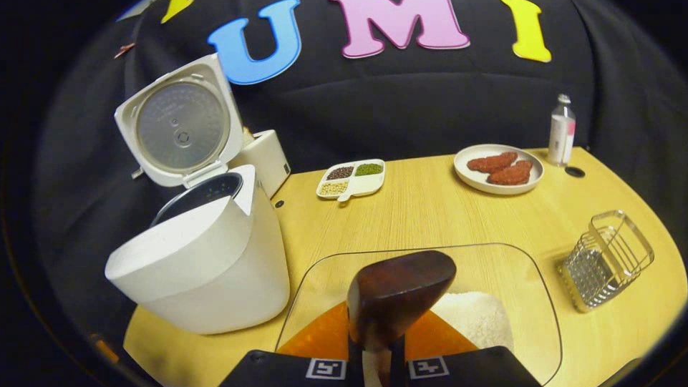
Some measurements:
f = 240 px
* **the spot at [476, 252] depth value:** 262mm.
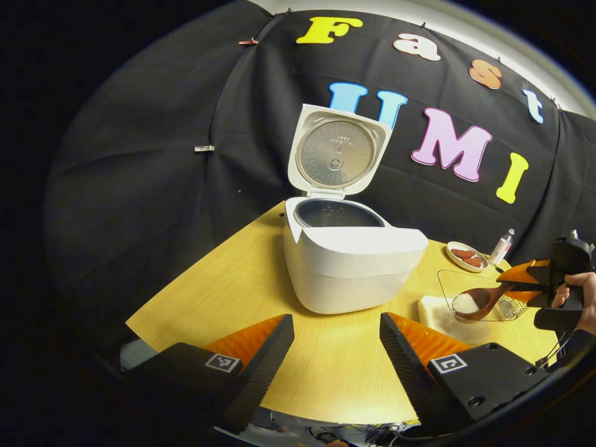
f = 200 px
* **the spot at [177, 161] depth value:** 692mm.
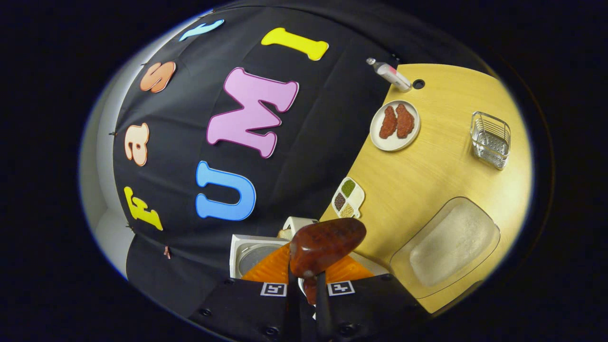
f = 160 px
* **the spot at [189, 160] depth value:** 512mm.
